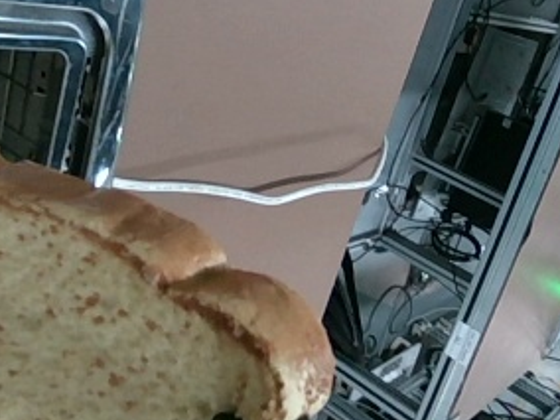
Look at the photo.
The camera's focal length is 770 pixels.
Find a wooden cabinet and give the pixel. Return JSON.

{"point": null}

